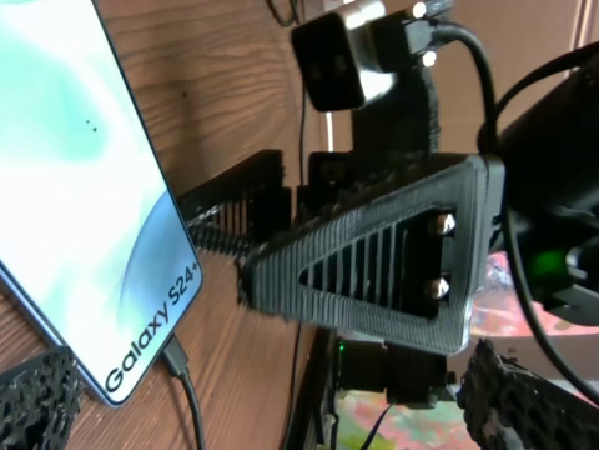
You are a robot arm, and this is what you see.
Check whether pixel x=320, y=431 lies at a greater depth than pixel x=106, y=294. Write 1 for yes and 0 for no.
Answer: 1
